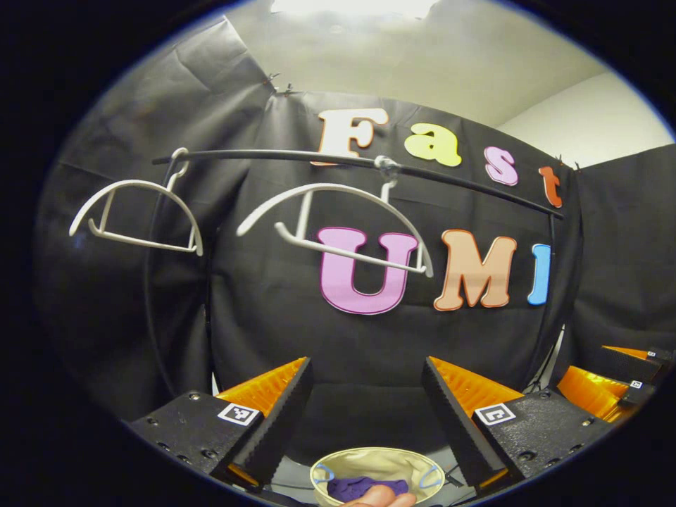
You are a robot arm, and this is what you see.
**Question:** What is the distance between pixel (517, 272) and pixel (203, 205), measured point to point? (in meters) Round it. Leave out the unit.
**Answer:** 1.03

**Question:** Report the depth value at pixel (517, 272). (in meters) Round it. Leave out the unit.
**Answer:** 0.61

**Question:** Compare pixel (453, 296) with pixel (203, 205): which one is closer to the camera?
**Answer:** pixel (203, 205)

**Question:** Judge whether pixel (321, 374) lies more than 0.4 m away from the camera.
**Answer:** Yes

**Question:** how far away is pixel (208, 234) from the camera in this shot
(in meters) Round it. Leave out the unit.
**Answer:** 0.57

**Question:** Where along the depth axis is pixel (436, 240), counting from the camera? (in meters) Round it. Leave out the unit.
**Answer:** 0.64

